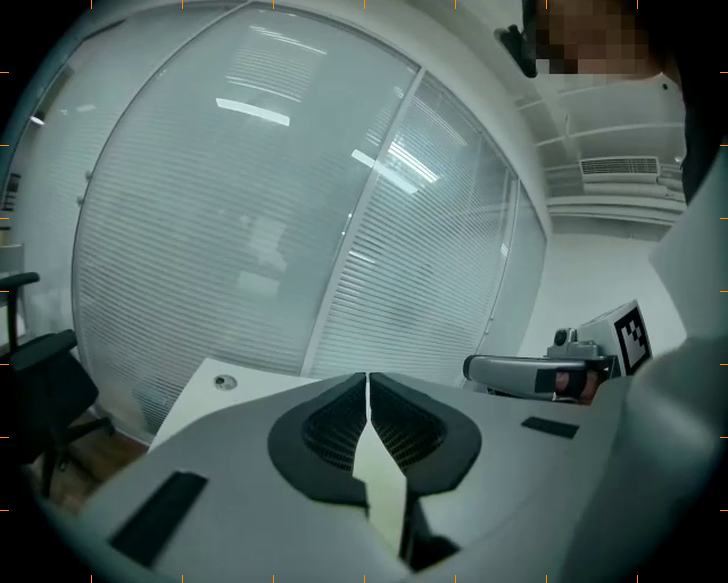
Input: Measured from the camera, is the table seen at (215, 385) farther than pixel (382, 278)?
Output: No.
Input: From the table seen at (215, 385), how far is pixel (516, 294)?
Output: It comes to 1.874 m.
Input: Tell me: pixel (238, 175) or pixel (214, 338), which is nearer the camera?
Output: Pixel (238, 175) is closer to the camera.
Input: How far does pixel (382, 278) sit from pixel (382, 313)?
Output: Just about 0.140 m.
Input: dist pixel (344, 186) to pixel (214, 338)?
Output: Approximately 0.648 m.
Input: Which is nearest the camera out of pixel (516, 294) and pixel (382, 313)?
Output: I'd say pixel (382, 313).
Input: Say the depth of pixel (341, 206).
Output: Around 0.524 m.
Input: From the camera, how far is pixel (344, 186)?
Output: Around 0.512 m.
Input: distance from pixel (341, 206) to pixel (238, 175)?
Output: Estimated: 0.332 m.
